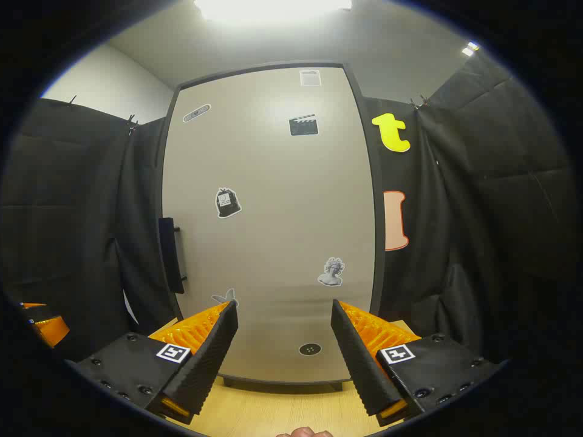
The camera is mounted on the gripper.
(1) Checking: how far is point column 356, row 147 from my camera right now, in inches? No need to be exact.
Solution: I'd say 8 in.
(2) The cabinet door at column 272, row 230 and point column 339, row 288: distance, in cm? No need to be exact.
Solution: roughly 11 cm
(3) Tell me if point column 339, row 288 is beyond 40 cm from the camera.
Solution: no
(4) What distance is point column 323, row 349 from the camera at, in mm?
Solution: The depth is 207 mm.
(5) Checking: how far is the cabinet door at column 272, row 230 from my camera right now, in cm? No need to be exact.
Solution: Estimated at 21 cm.
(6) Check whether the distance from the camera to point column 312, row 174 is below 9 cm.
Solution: no
